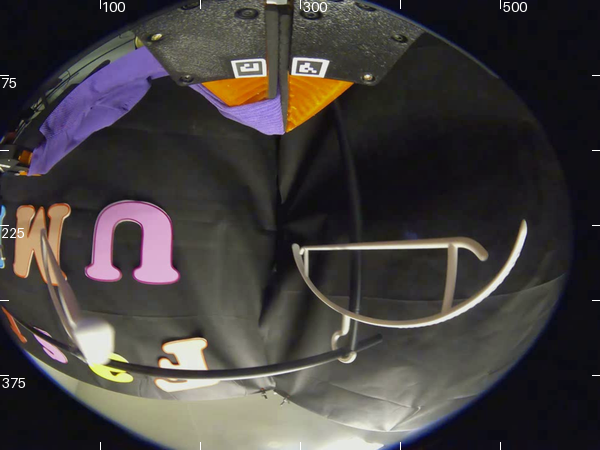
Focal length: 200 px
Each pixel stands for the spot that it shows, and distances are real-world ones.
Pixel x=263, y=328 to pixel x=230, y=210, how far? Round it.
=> 53 cm
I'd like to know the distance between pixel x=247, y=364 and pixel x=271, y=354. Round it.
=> 12 cm
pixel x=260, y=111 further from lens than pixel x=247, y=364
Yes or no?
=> No
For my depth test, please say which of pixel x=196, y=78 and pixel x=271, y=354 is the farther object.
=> Pixel x=271, y=354
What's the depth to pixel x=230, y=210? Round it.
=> 64 cm
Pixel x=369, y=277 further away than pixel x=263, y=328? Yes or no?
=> No
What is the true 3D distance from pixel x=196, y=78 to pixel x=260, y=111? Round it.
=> 5 cm
